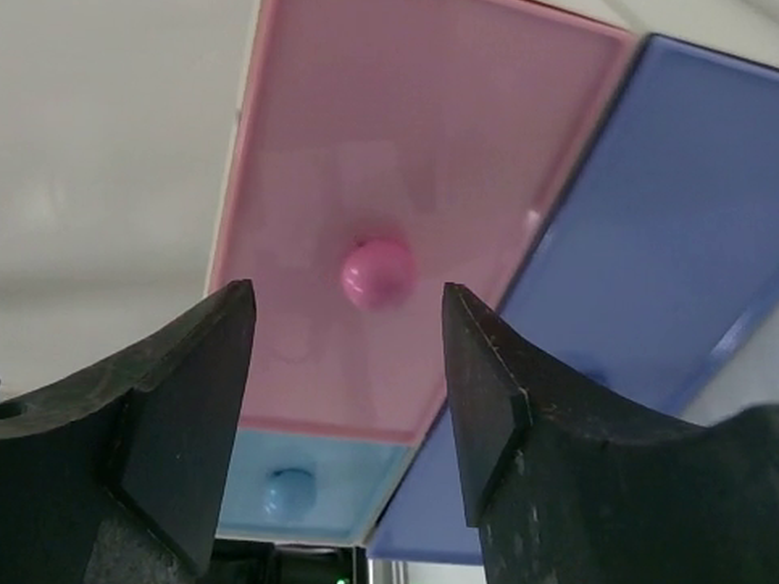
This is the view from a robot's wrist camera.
(1) Which way do you shift the gripper sideways to narrow the gap between it and the pink drawer at (423, 108)?
Solution: right
(2) State whether the pink drawer at (423, 108) lies to the right or left of the blue drawer at (297, 488) as seen in the image.
Solution: right
(3) Does sliding the pink drawer at (423, 108) across to the blue drawer at (297, 488) bring it closer to the camera or take it farther from the camera?
Solution: farther
(4) With respect to the image's vertical axis, is the pink drawer at (423, 108) displaced down or up from the blue drawer at (297, 488)?
Solution: up
